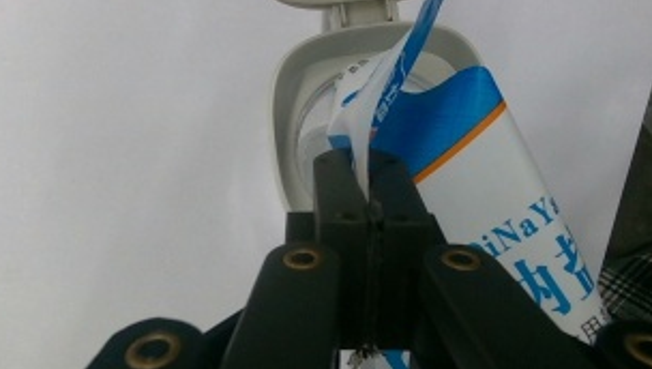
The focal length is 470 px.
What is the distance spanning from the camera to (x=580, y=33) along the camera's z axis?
27.2 centimetres

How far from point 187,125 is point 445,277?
213 mm

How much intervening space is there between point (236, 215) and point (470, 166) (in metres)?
0.156

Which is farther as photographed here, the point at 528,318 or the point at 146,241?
the point at 146,241

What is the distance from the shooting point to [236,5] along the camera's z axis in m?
0.269

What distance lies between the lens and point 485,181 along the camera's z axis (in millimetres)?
119

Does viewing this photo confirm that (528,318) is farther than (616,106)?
No

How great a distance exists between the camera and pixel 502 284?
0.071 meters

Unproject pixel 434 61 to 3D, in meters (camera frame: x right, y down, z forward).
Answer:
(0.037, -0.042, 0.160)

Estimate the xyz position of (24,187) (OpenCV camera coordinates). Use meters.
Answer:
(-0.164, 0.002, 0.251)

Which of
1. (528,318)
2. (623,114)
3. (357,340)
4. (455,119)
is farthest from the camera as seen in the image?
(623,114)

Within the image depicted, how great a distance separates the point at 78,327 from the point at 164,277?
5.1 centimetres

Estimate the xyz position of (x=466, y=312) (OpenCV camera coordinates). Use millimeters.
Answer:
(20, 18, 65)

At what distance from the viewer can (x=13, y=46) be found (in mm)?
264

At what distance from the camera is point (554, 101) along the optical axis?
0.265 m

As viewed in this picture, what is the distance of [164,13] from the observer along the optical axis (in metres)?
0.268

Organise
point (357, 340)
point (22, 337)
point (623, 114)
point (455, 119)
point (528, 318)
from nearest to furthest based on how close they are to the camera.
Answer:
point (528, 318) → point (357, 340) → point (455, 119) → point (22, 337) → point (623, 114)

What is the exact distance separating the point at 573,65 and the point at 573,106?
0.024m

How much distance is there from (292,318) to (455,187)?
0.238ft

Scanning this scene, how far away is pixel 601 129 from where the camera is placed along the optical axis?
0.861ft

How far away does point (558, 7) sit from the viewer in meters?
0.274

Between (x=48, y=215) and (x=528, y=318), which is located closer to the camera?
(x=528, y=318)

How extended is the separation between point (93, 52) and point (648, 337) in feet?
0.931
